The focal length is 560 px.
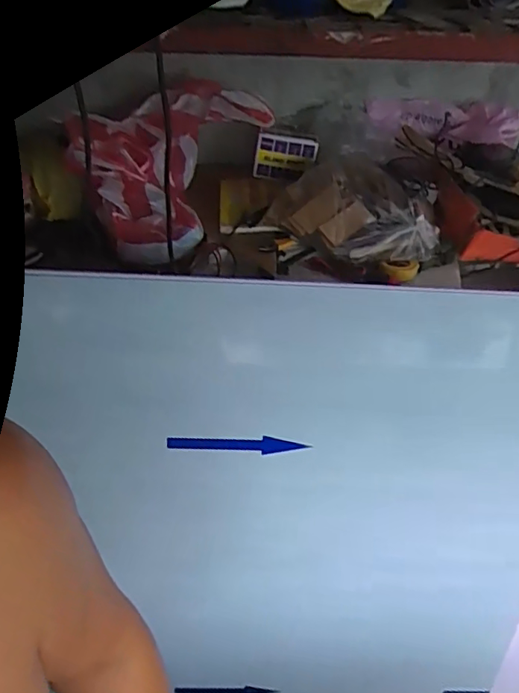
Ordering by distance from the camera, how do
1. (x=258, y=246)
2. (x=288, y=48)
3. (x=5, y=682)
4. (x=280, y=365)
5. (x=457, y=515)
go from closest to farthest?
(x=5, y=682), (x=288, y=48), (x=280, y=365), (x=258, y=246), (x=457, y=515)

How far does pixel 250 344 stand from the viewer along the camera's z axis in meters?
0.771

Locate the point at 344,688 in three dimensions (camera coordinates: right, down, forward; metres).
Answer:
(0.188, 0.753, 1.223)

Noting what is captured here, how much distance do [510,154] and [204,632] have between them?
1.038 meters

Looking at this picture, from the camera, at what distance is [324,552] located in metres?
1.021

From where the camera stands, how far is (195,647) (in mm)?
1067

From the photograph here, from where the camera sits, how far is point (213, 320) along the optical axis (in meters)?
0.751

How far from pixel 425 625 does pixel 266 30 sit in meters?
1.098

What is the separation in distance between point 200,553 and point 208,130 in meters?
0.780

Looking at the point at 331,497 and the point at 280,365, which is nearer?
the point at 280,365

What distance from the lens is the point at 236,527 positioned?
95.5 cm

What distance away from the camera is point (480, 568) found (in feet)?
3.429

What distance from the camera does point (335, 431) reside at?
885 mm

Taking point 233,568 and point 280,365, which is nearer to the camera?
point 280,365

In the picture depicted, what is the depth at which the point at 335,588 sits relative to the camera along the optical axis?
1074 millimetres

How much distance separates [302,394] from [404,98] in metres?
0.600

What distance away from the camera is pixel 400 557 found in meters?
1.034

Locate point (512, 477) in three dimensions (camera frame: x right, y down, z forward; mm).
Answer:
(426, 221, 936)

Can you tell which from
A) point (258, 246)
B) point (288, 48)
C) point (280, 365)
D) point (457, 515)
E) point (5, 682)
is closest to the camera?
point (5, 682)

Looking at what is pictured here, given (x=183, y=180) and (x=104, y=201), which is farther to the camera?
(x=183, y=180)

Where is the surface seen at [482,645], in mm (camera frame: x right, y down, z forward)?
(465, 625, 1161)

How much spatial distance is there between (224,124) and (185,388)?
0.526m

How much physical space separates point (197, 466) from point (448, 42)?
66.7 cm
